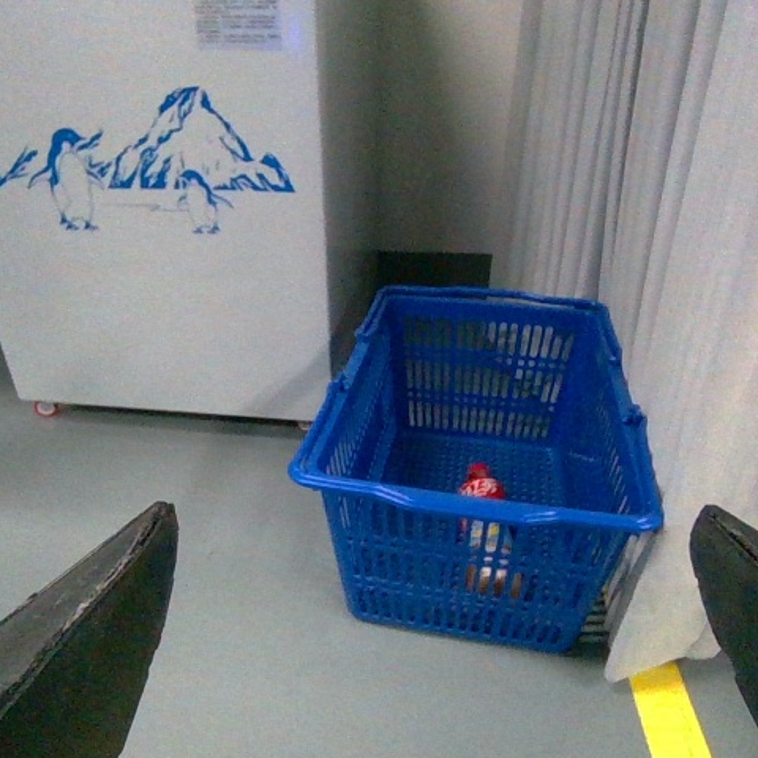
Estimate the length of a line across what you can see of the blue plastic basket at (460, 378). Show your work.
Physical size ≈ 32.5 cm
Opposite edges: (308, 433), (655, 490)
Size in the image = sqrt((655 - 308)^2 + (490 - 433)^2) = 352 px
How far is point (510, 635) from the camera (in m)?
0.67
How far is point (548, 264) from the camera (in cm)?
91.9
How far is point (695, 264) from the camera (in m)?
0.49
